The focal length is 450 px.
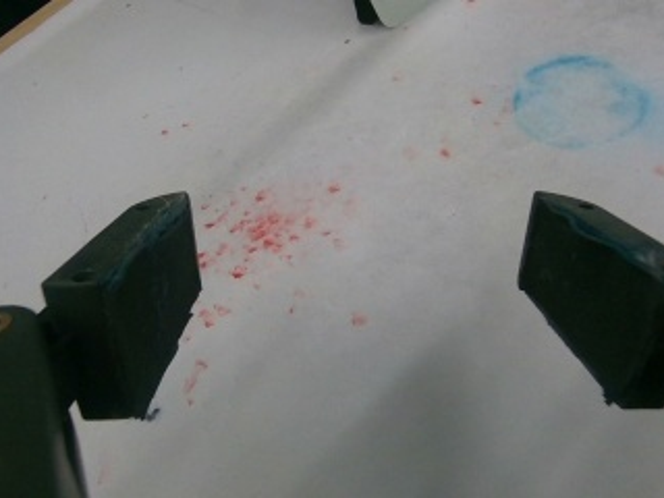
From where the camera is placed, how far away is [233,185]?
20.0cm

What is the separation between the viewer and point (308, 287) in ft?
0.530

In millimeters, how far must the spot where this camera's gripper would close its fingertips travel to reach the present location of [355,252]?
56

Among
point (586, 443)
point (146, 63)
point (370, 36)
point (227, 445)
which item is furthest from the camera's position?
point (146, 63)

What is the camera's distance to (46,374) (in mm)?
61

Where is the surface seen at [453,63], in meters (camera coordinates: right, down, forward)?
(0.054, -0.083, 0.200)

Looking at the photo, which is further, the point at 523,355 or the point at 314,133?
the point at 314,133

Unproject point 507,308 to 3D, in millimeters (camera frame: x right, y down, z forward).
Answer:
(54, 18, 137)

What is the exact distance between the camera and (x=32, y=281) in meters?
0.206

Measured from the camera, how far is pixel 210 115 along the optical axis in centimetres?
23.3

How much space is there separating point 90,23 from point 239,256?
0.913ft

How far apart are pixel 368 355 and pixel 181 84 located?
198 mm

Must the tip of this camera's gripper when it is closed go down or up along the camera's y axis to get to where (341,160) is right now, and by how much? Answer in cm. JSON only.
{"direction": "up", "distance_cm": 3.2}

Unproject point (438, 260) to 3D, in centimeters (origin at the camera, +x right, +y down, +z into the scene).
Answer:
(3.6, 0.4, 15.2)

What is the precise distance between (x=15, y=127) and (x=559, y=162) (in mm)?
314

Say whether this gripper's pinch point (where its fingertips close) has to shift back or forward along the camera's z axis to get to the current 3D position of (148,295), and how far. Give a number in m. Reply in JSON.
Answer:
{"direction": "back", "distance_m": 0.024}

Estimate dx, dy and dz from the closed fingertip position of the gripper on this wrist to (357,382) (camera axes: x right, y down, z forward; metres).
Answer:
(0.002, 0.046, 0.031)

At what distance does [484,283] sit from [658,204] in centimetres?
6.0

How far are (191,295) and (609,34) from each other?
0.193 m

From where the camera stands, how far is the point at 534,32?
0.195 meters

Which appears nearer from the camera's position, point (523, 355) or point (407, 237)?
point (523, 355)

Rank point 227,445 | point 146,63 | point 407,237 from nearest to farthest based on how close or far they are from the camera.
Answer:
1. point 227,445
2. point 407,237
3. point 146,63

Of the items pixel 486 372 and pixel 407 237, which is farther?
pixel 407 237

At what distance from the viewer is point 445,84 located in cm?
19.5

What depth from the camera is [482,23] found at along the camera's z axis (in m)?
0.208

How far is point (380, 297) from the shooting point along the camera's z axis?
0.151 m

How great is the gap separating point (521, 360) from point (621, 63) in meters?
0.128
